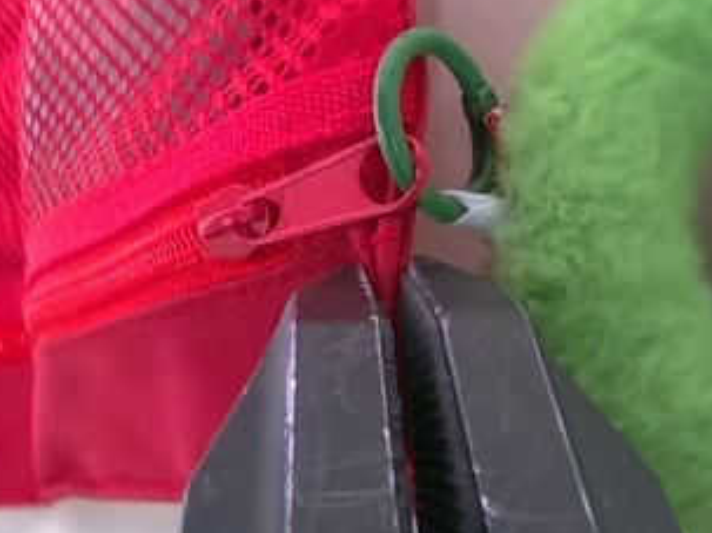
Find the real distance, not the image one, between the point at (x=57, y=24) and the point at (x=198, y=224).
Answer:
Roughly 6.3 cm.
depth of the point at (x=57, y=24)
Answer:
Approximately 15.6 cm.
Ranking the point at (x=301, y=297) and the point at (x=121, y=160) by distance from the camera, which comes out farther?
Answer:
The point at (x=121, y=160), by depth.
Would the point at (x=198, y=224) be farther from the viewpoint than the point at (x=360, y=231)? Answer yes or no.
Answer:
yes
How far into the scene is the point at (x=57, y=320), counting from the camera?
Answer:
14.3 cm.
